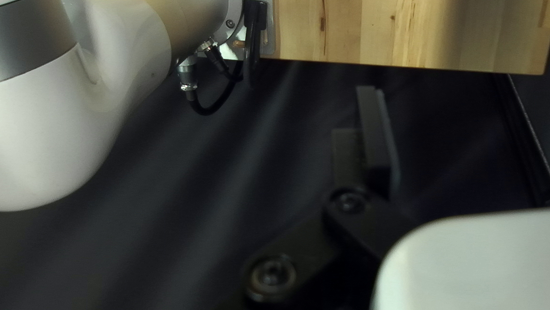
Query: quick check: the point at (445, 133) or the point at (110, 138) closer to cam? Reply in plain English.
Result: Looking at the point at (445, 133) and the point at (110, 138), what sits nearer the lens is the point at (110, 138).
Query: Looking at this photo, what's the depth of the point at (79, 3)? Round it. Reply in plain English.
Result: From the lens, the point at (79, 3) is about 35 cm away.
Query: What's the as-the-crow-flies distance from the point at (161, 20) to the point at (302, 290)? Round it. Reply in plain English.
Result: The 3D distance between the point at (161, 20) and the point at (302, 290) comes to 33 cm.
